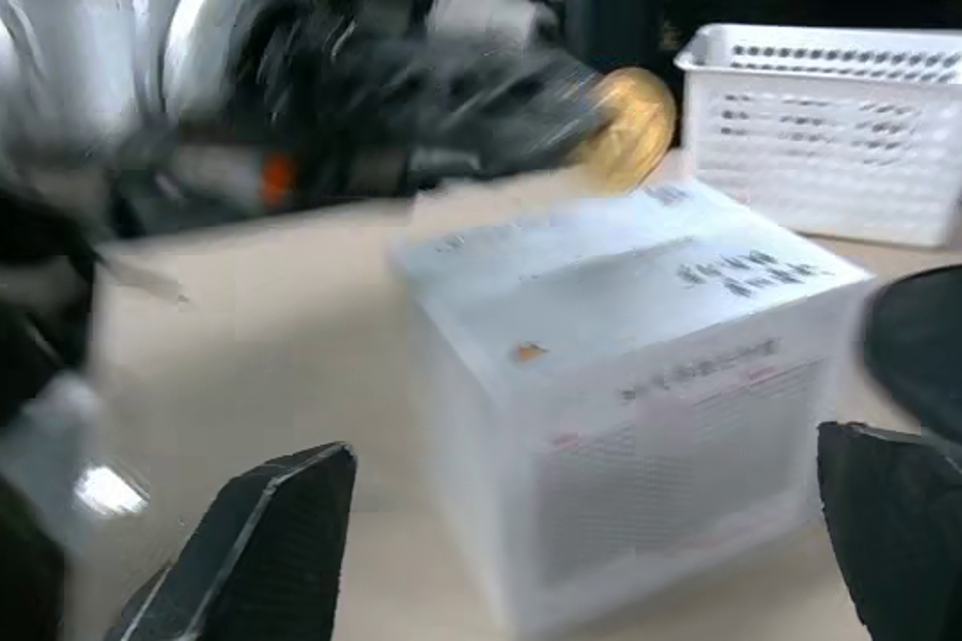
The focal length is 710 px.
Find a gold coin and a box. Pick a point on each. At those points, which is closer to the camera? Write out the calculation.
Gold coin: at (646, 133), depth ≈ 13.7 cm
Box: at (630, 356), depth ≈ 24.0 cm
Comparison: 13.7 < 24.0
Closer: gold coin
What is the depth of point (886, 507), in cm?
8.3
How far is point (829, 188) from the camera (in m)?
0.558
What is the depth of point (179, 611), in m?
0.061
